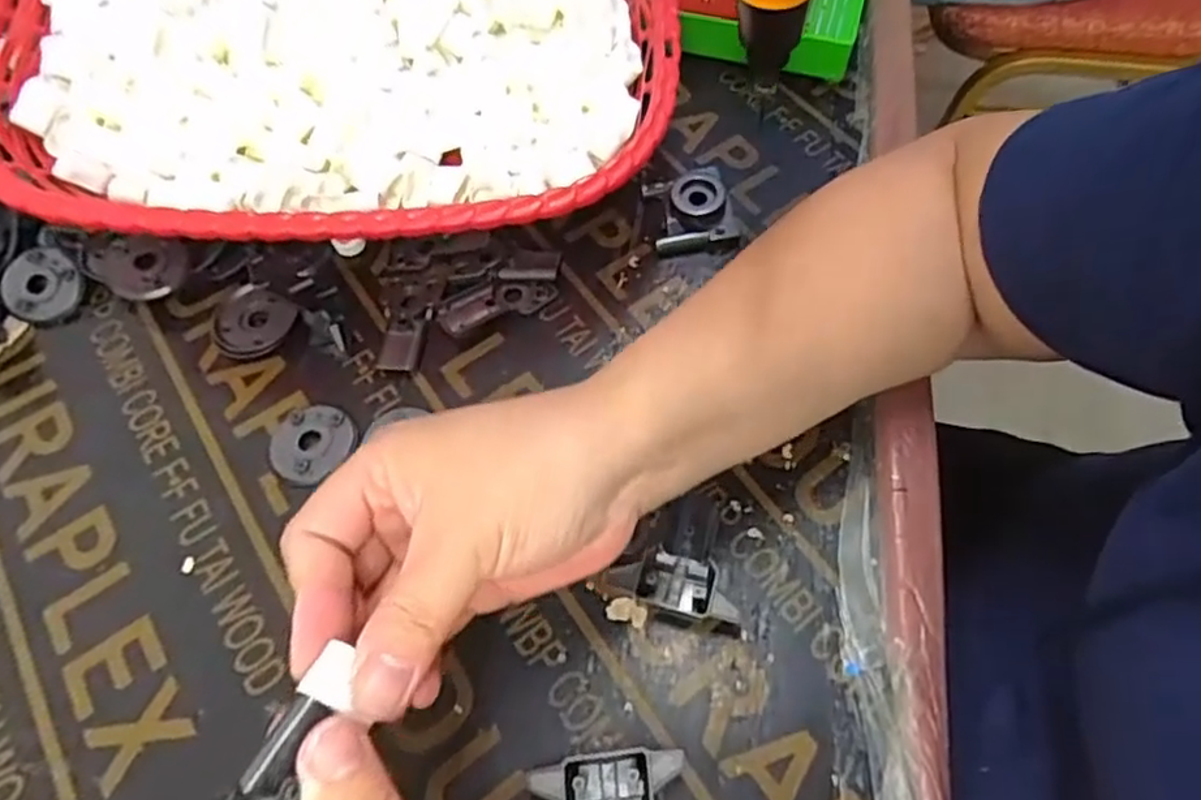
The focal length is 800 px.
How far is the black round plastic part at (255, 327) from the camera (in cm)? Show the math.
Edge pixels: (213, 319), (296, 319)
Real span ≈ 4.5 cm
Span in pixels = 296 − 213 = 83 px
Depth = focal length × real span / span in pixels = 800 × 4.5 / 83 = 43.4 cm
